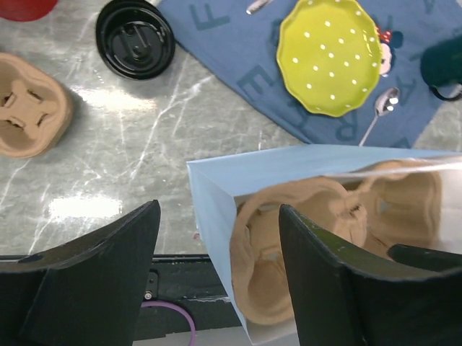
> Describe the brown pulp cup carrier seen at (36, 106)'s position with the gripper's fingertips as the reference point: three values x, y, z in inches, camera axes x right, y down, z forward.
(-9.5, -4.2, 8.2)
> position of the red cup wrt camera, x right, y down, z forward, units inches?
(-9.8, -8.2, 14.2)
